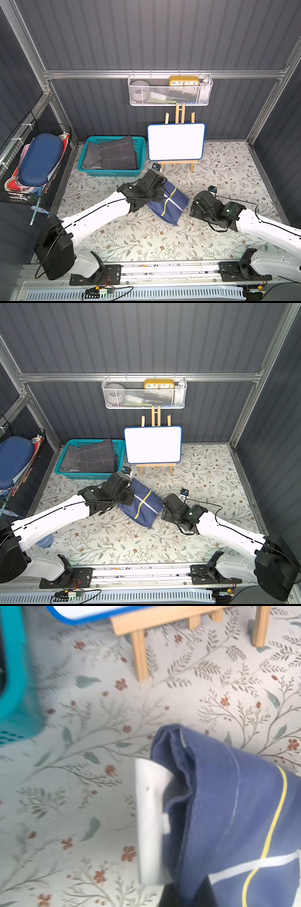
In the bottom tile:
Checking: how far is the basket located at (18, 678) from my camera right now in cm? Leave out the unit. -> 18.7
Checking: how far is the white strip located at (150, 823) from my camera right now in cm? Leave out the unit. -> 9.0
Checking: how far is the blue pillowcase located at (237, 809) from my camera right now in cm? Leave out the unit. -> 9.6
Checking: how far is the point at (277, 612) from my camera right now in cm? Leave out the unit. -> 31.5
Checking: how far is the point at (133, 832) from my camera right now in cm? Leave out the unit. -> 24.6
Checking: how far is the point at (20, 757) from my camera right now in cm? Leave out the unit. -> 28.1
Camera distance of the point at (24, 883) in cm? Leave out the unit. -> 24.4
